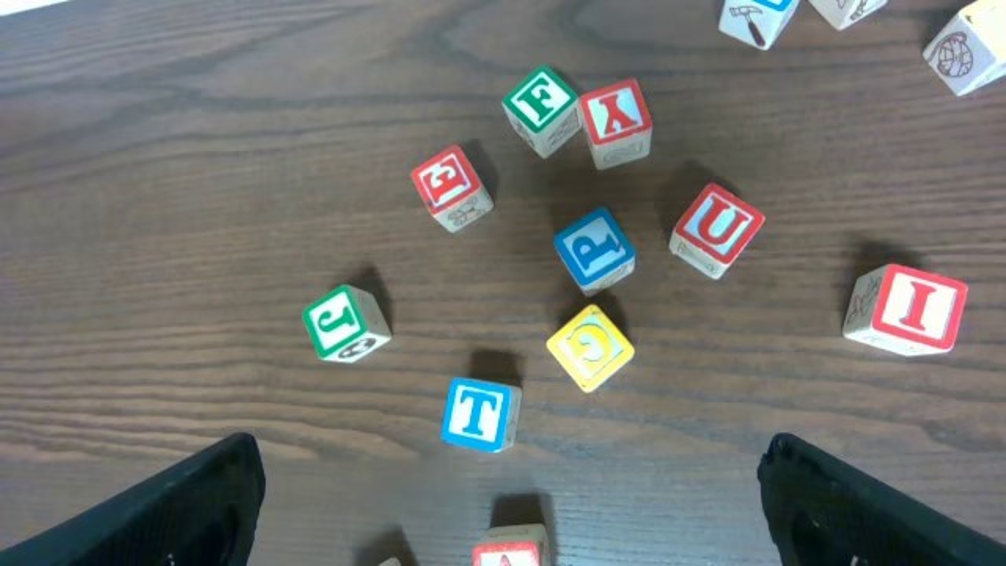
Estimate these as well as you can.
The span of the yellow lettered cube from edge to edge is 1.2 inches.
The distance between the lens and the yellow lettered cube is 9.2 inches.
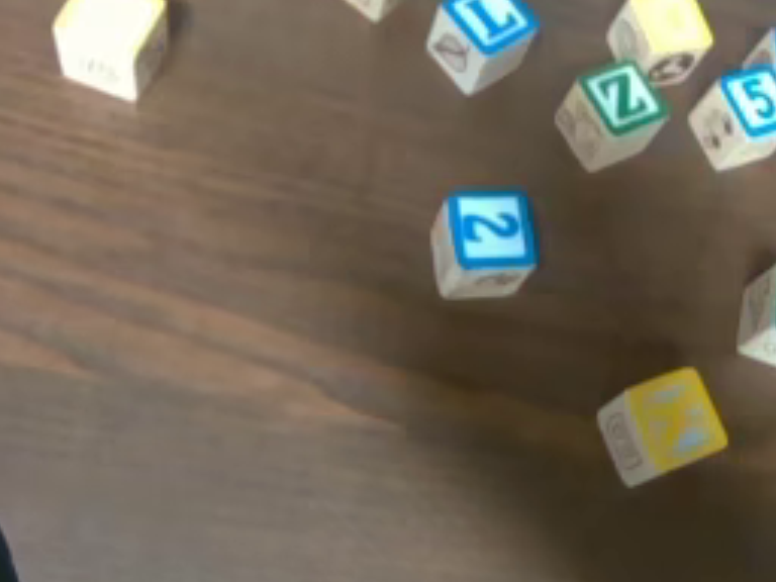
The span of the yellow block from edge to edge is 1.7 inches.
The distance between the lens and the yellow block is 13.4 inches.
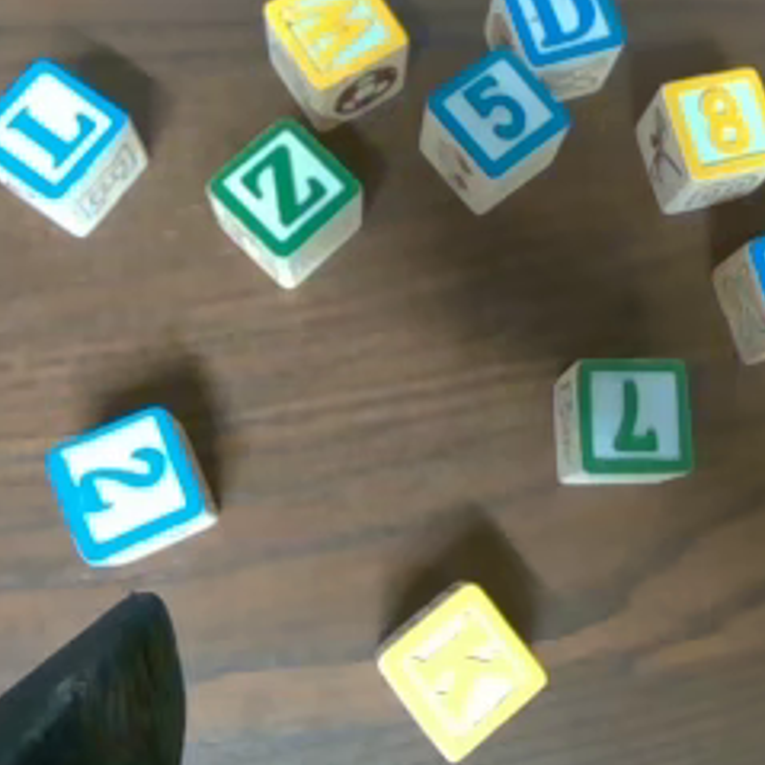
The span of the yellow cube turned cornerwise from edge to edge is 1.2 inches.
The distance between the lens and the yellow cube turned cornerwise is 9.8 inches.
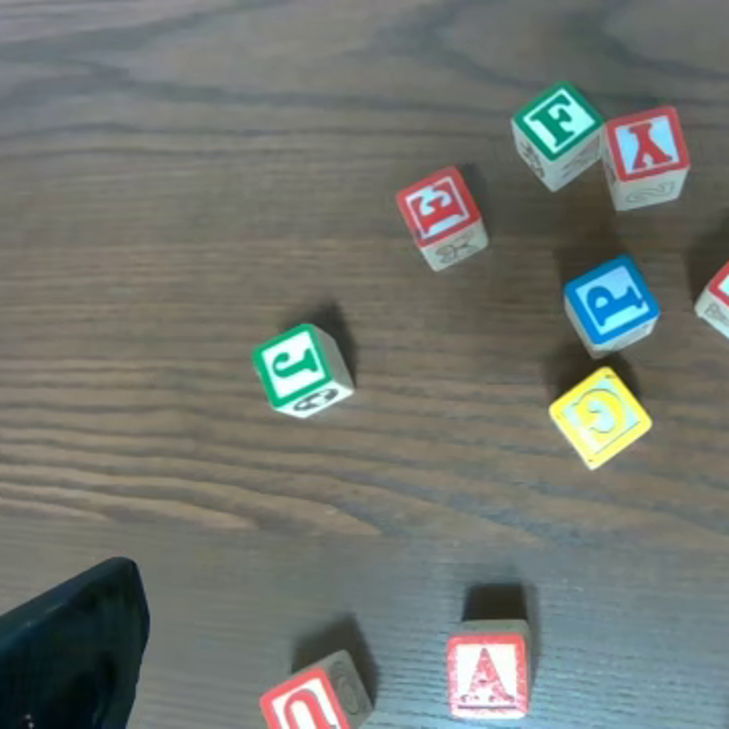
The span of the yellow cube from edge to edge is 1.2 inches.
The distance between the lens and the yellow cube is 10.2 inches.
